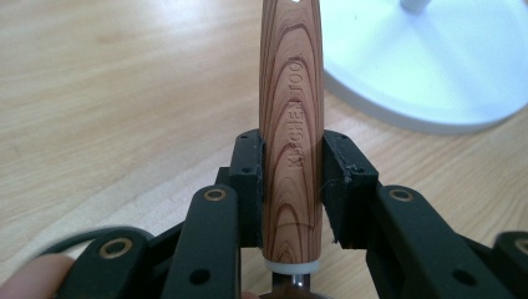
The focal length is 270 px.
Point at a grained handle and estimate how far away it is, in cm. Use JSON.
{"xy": [293, 125], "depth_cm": 9.8}
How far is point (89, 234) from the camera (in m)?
0.126
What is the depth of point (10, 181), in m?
0.131
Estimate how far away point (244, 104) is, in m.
0.165
